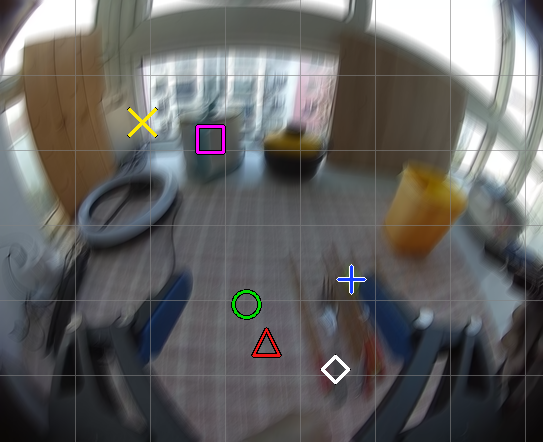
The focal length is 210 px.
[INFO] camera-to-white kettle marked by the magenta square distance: 41.8cm
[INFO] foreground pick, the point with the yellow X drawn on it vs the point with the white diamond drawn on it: the point with the white diamond drawn on it
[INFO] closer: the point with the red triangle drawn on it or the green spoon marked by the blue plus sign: the point with the red triangle drawn on it
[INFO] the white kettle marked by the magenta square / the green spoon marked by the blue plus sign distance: 38.5cm
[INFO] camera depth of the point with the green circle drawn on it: 26.6cm
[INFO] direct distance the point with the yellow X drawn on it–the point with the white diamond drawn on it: 81.3cm
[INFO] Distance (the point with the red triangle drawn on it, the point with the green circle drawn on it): 6.0cm
